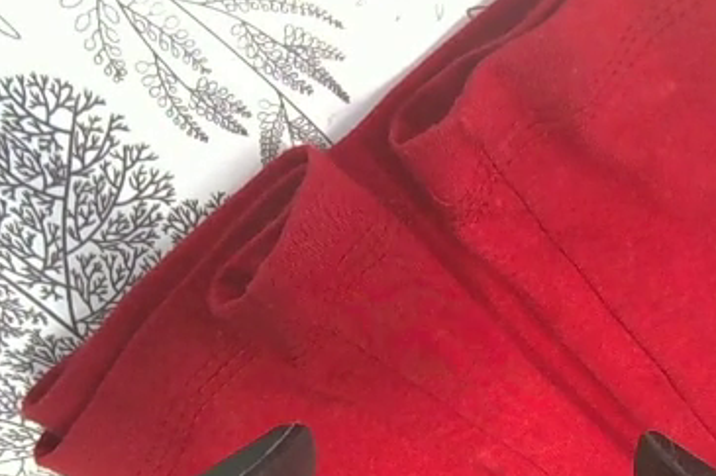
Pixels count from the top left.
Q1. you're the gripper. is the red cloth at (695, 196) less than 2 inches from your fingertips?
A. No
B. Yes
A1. A

